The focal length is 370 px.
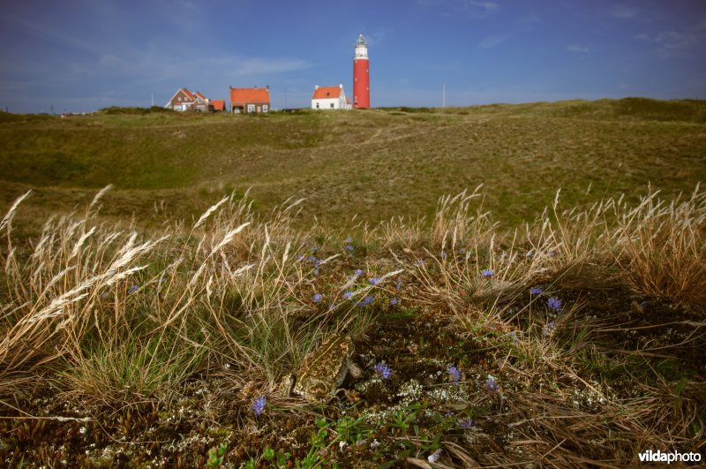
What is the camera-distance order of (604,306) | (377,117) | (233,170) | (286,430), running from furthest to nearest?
1. (377,117)
2. (233,170)
3. (604,306)
4. (286,430)

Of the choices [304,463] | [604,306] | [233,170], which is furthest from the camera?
[233,170]

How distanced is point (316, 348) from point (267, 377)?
32cm

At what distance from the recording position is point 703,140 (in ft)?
56.0

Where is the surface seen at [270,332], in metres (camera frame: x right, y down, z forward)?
(-0.43, 0.51, 1.89)

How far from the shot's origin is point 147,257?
355cm

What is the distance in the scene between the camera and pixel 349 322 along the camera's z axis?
224 centimetres

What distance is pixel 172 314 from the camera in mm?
2008

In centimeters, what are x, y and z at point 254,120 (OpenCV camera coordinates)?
(-1158, -1340, 4316)

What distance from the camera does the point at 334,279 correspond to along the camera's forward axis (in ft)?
10.4

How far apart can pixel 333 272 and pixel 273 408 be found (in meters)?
1.83

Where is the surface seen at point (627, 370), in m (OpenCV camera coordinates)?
(1.35, 0.67, 1.80)

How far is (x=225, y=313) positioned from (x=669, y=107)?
159ft

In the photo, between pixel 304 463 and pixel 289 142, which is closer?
pixel 304 463

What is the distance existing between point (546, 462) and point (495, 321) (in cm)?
96

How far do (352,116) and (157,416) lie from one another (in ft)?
161

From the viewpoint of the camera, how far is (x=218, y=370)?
191 cm

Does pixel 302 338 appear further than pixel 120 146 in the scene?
No

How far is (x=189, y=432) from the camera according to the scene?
1527 millimetres

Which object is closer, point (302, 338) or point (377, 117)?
point (302, 338)

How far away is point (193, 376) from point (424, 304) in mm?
1531

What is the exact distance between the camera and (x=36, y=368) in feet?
6.00

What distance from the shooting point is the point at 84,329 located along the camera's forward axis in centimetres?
198
